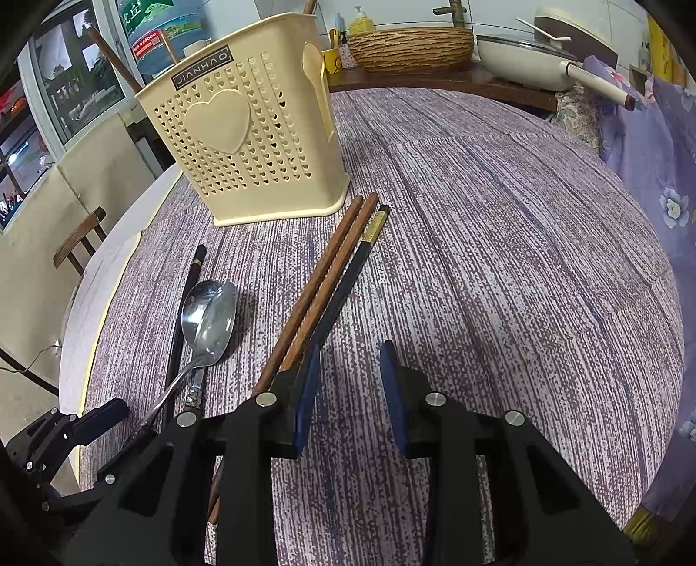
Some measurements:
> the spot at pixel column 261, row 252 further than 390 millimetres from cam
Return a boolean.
False
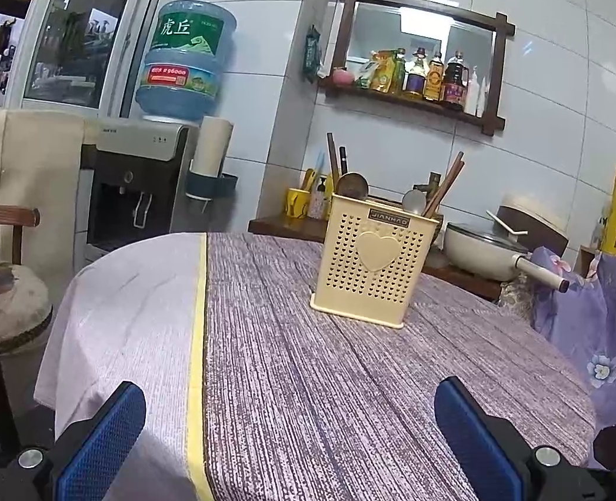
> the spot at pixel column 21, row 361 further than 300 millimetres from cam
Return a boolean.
True
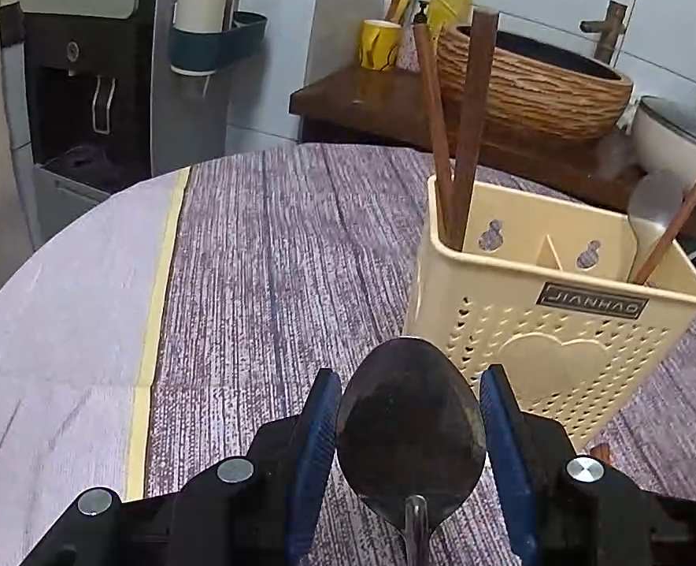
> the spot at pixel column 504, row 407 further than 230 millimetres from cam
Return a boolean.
False
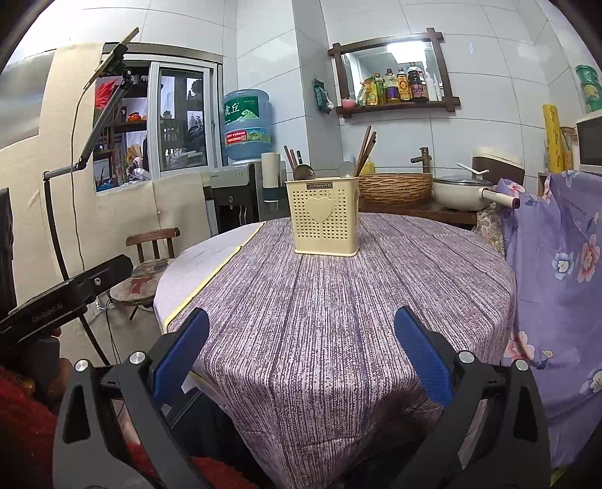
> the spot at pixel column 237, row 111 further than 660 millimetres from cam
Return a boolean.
True
